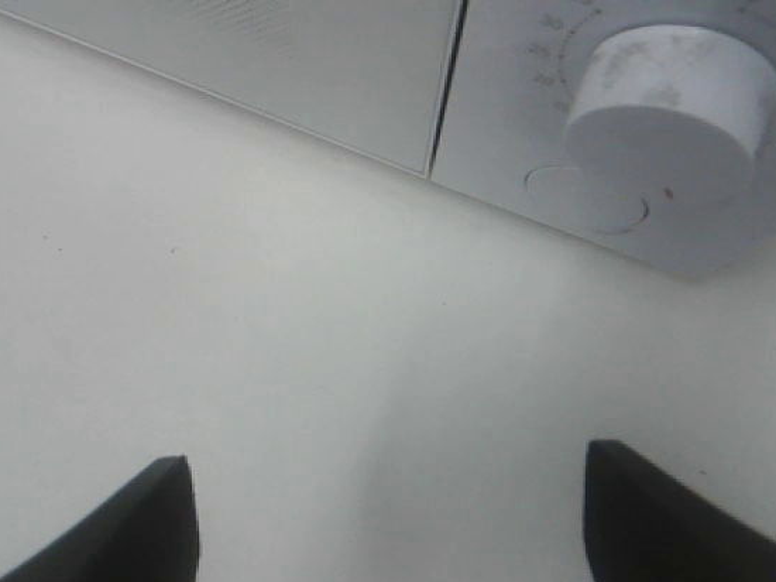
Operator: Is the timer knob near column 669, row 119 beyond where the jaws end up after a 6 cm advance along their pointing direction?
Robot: no
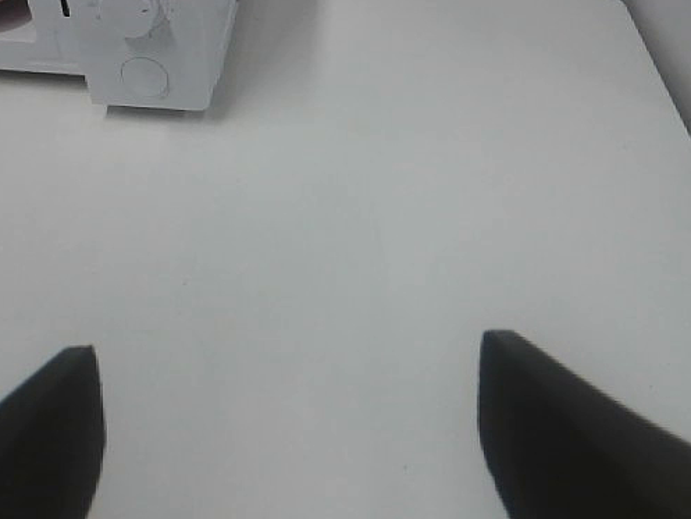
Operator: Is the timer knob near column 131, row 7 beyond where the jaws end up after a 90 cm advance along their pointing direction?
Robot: no
